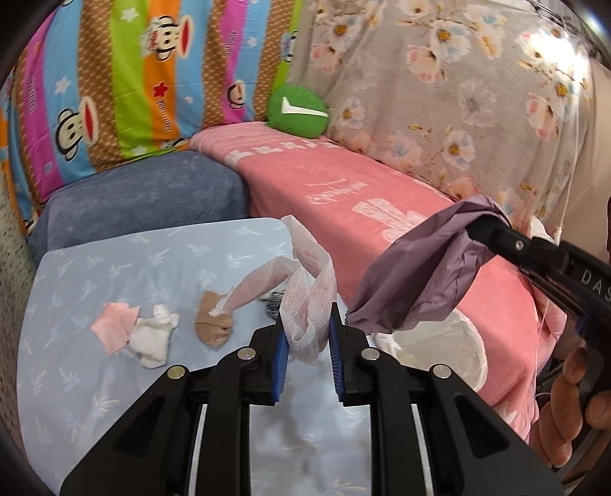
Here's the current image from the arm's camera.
- How far away does the spot at [358, 237] sit from the point where this was shot in inches? No need to be exact. Say it as you would aloud.
- Twenty-two inches.
- Report the depth value at the spot at [185, 70]. (in inches) No need to be exact. Say it as you would aloud.
- Twenty-four inches.
- Of the two, the spot at [483, 150] and the spot at [367, 291], which one is farther back?
- The spot at [483, 150].
- Need depth of the spot at [259, 139] from the camera. (in inches) No need to be exact. Say it as you would aloud.
- Thirty-seven inches.
- Which has the lower depth value, the spot at [194, 235] or the spot at [424, 181]?
- The spot at [194, 235].
- Distance between the spot at [483, 150] and the spot at [358, 237] please
(in inches) No need to be exact. Say it as you would aloud.
- Thirty inches.
